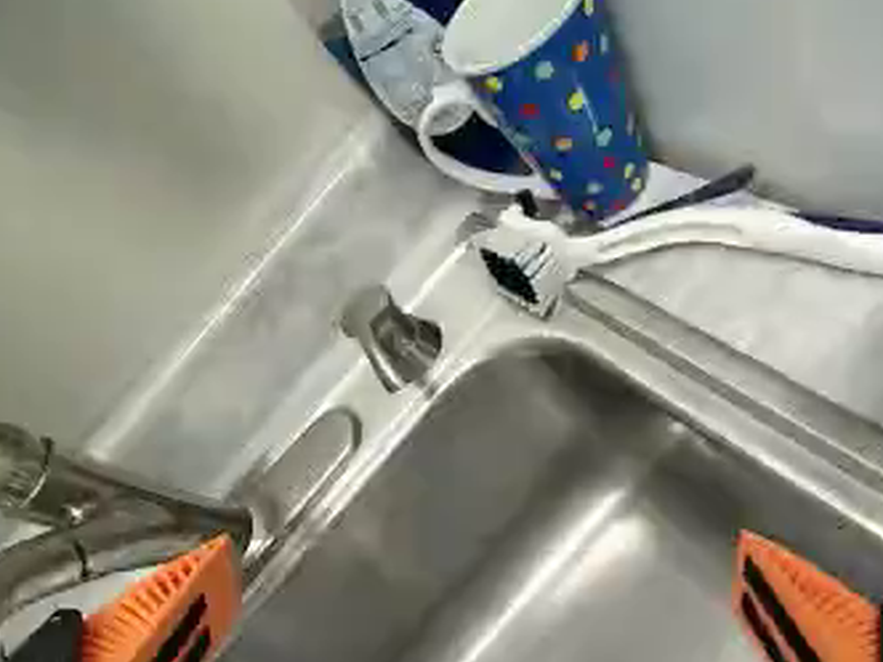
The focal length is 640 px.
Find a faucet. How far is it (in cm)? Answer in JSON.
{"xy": [397, 341], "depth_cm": 44.8}
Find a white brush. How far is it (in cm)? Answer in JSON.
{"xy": [527, 259], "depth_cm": 39.0}
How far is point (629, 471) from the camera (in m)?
0.54
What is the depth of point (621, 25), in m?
0.36
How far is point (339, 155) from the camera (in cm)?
46.8
